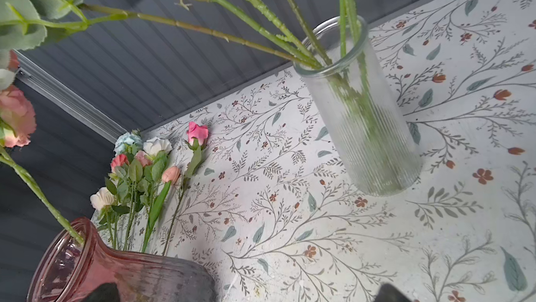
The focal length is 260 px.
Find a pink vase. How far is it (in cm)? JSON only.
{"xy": [165, 287], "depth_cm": 33.4}
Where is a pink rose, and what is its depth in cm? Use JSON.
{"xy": [196, 131], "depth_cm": 60.5}
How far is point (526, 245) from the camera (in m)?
0.24
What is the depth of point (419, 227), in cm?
29.1
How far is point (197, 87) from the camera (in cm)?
75.2
